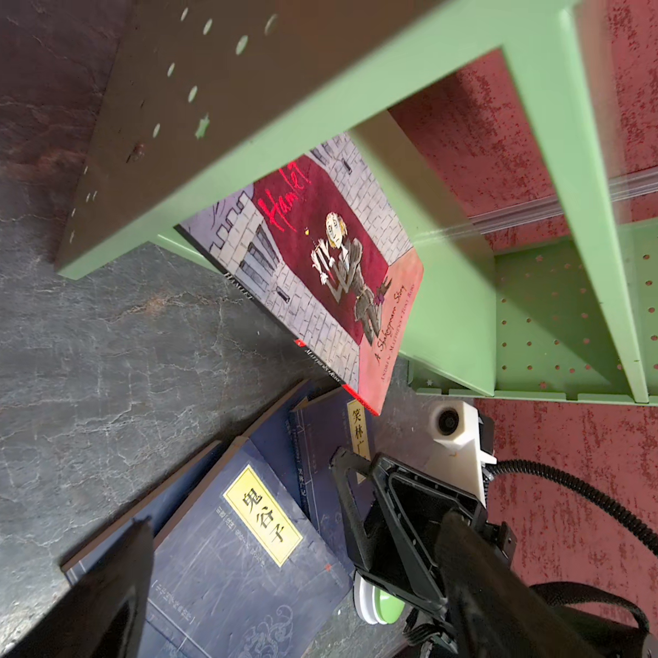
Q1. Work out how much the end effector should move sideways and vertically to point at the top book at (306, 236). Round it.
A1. Right by 1 cm, then up by 3 cm.

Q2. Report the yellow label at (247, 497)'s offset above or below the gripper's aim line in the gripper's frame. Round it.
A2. Down by 17 cm.

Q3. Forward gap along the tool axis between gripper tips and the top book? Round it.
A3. 16 cm.

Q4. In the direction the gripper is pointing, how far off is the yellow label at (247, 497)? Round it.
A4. 15 cm.

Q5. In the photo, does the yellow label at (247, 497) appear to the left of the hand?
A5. Yes.

